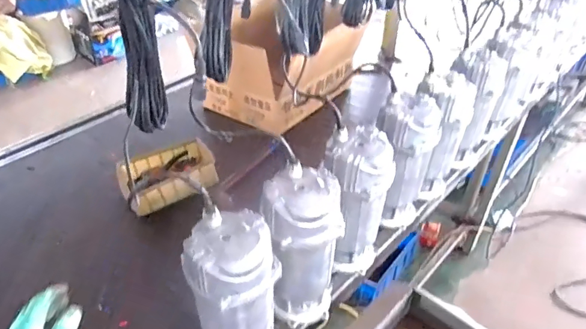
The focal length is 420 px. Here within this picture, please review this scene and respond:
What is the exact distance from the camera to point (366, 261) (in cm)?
92.5

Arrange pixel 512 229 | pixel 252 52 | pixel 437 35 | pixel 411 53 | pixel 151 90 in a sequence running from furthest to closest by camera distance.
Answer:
pixel 512 229 > pixel 411 53 > pixel 437 35 > pixel 252 52 > pixel 151 90

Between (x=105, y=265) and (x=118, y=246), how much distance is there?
0.194 feet

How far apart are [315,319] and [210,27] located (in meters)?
0.613

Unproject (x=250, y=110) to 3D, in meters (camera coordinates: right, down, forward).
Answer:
(-0.142, -0.176, 1.384)

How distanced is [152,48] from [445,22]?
1.332 m

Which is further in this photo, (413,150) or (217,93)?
(217,93)

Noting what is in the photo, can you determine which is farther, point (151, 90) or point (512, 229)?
point (512, 229)

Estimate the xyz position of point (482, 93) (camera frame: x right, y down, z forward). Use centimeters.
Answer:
(46.5, -17.5, 110.4)

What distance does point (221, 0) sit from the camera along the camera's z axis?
825 mm

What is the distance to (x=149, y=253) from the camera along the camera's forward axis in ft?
3.501

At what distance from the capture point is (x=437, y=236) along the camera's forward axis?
2.056 m

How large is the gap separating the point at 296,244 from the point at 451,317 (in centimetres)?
41.0

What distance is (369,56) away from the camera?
1.962m

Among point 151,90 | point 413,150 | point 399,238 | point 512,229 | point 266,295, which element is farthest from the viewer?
point 512,229

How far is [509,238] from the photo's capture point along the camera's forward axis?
2.244 m

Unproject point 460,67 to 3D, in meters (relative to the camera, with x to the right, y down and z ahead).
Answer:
(0.416, -0.241, 1.113)

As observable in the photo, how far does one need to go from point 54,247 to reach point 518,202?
2.154m

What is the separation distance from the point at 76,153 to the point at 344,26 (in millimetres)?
926

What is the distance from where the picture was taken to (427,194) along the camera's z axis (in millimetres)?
1125

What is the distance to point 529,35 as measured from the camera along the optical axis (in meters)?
1.246

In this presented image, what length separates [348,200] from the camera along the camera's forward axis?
2.609ft

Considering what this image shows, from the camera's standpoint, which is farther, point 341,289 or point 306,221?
point 341,289
